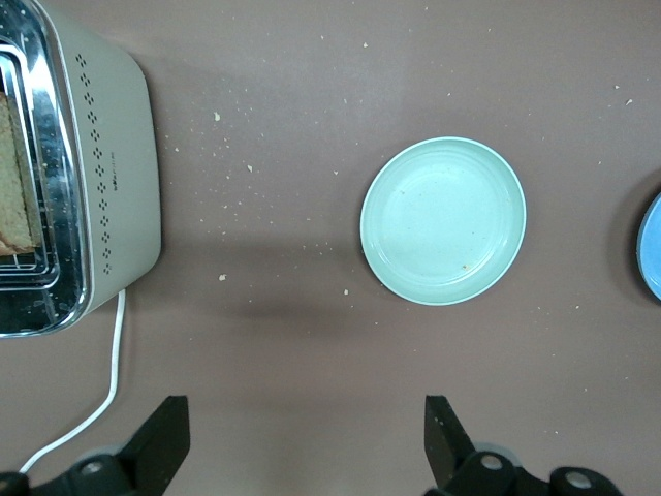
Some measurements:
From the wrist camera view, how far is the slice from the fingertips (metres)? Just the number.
0.232
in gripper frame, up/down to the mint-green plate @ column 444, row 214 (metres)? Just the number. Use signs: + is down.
-0.080
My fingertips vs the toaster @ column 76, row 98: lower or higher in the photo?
lower
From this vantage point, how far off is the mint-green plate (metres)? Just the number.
0.484
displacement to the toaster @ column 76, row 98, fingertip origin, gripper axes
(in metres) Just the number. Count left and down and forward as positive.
(0.170, -0.159, 0.127)
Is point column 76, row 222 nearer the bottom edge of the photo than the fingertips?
no
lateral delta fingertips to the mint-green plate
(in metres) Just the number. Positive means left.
-0.144
